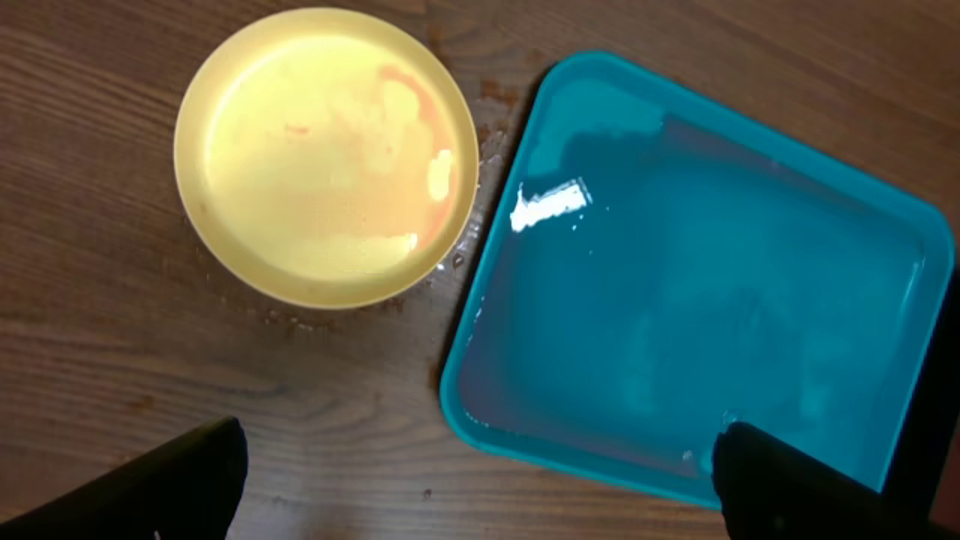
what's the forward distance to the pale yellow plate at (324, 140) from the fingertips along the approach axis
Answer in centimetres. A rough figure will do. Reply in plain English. 25 cm along the approach axis.
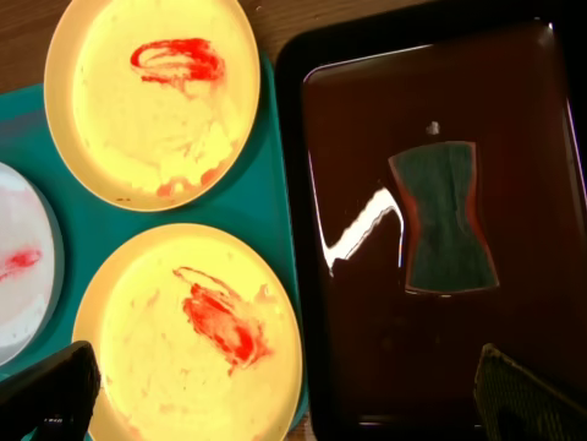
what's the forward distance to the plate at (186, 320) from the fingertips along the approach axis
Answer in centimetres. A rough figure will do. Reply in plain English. 17 cm along the approach axis.
